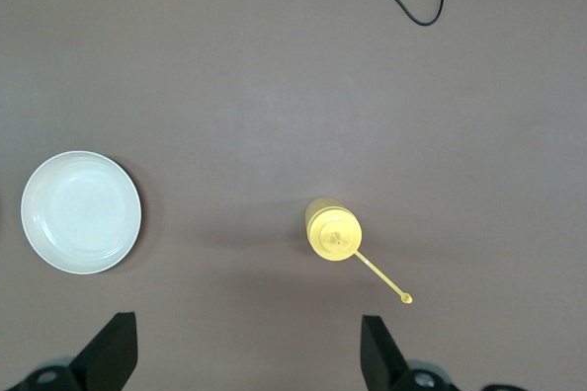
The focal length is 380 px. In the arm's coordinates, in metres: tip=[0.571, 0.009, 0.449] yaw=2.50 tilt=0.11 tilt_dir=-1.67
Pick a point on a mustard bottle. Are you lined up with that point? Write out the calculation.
Mustard bottle: pixel (333, 231)
Where the gripper would land: (284, 217)
Error right in the image ≈ 0.062 m
Error up in the image ≈ 0.001 m
Image right, in the arm's axes = (cos(yaw), sin(yaw)) = (cos(2.50), sin(2.50)) = (-0.801, 0.598)
Image up, in the arm's axes = (-sin(yaw), cos(yaw)) = (-0.598, -0.801)
Move = error right × image right + error up × image up = 0.062 × (-0.801, 0.598) + 0.001 × (-0.598, -0.801) = (-0.050, 0.036) m
Goal = tip + move = (0.571, 0.009) + (-0.050, 0.036) = (0.521, 0.045) m
Length of the move = √((-0.050)² + 0.036²) = 0.062 m
Lined up (within 0.02 m)? 0.062 ≥ 0.02, so no
